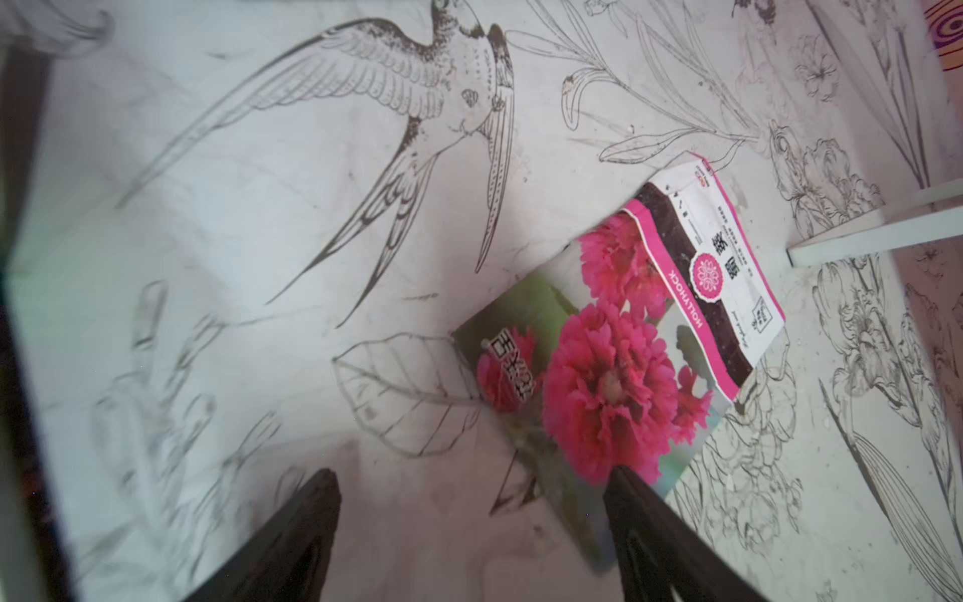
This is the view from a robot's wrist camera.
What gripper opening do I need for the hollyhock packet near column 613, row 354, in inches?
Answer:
Somewhere near 4.4 inches.
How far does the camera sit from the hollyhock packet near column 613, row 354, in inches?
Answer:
5.9 inches.
